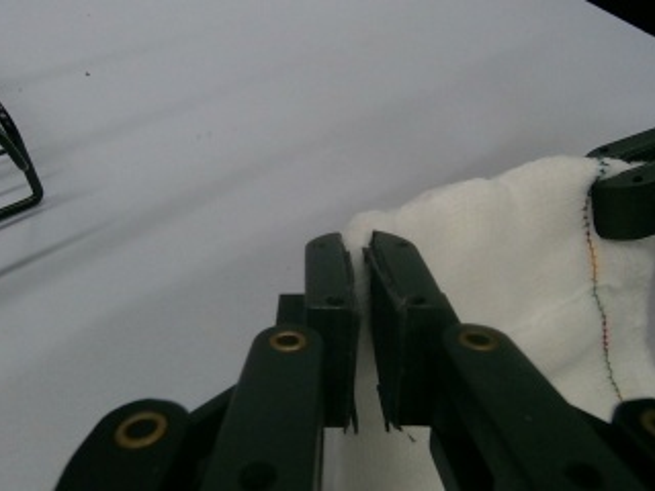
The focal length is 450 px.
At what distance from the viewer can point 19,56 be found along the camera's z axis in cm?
24.6

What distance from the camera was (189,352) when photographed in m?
0.165

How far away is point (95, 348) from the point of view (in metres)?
0.158

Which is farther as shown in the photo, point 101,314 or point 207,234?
point 207,234

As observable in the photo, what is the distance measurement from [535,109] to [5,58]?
1.090 ft

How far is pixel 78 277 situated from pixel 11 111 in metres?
0.112

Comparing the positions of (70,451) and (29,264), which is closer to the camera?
(70,451)

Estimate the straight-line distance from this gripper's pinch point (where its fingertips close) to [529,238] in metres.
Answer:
0.059

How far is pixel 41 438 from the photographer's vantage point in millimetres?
138

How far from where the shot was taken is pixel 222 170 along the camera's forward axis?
223mm

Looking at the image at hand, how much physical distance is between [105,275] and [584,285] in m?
0.176

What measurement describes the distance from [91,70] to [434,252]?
0.233 meters

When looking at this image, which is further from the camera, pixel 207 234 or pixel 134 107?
pixel 134 107

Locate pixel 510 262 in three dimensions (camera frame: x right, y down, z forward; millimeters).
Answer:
(54, 5, 132)

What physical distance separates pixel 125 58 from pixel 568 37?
1.175 feet

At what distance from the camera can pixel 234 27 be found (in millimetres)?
303

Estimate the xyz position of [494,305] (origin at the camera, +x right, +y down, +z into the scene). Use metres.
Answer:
(0.048, 0.017, 0.129)

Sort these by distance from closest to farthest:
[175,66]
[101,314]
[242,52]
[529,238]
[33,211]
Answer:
[529,238] < [101,314] < [33,211] < [175,66] < [242,52]

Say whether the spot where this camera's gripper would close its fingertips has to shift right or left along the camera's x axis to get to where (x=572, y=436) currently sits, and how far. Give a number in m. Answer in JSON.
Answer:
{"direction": "right", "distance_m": 0.022}

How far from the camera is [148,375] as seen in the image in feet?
0.514

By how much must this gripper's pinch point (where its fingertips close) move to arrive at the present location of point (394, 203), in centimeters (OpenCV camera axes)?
(2.9, -2.9, 11.7)

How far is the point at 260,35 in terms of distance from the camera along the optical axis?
304mm

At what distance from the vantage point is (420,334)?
7.5 centimetres

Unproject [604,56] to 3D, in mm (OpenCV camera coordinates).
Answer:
(234, -160, 380)

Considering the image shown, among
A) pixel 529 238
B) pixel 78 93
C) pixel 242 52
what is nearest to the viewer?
pixel 529 238

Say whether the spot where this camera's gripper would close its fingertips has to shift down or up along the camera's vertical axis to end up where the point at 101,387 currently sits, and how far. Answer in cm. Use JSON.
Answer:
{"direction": "down", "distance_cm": 4.2}

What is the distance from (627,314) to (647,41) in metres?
0.387
